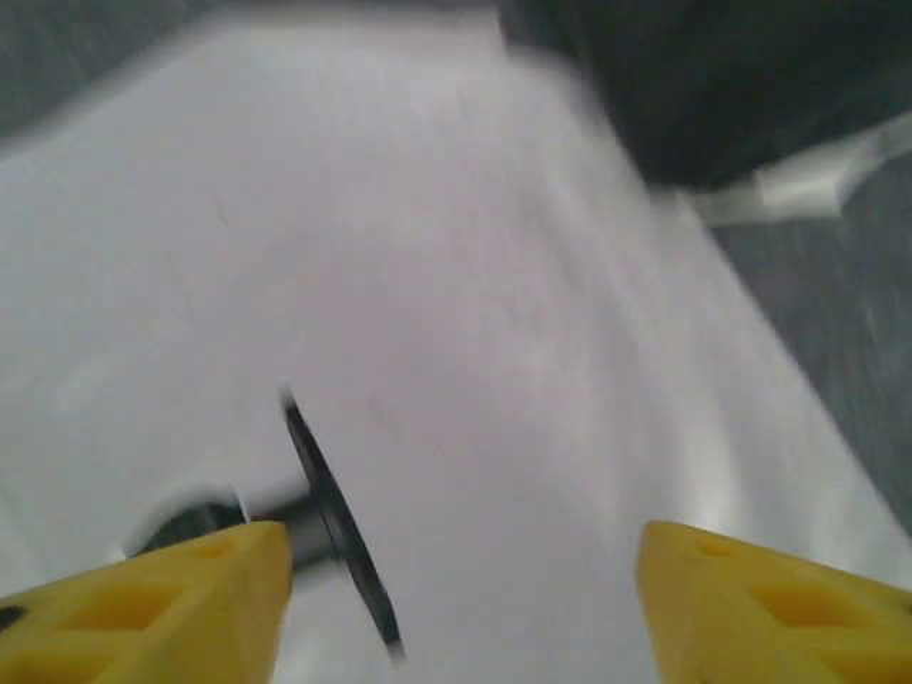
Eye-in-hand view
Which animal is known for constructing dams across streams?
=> The beaver
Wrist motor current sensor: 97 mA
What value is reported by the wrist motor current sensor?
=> 97 mA
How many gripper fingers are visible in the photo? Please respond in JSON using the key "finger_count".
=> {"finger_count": 2}
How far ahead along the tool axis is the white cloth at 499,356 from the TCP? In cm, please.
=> 14.8
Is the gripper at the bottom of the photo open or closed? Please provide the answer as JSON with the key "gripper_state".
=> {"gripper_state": "open"}
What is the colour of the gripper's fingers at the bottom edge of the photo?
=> Yellow
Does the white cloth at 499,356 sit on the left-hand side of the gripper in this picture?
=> no
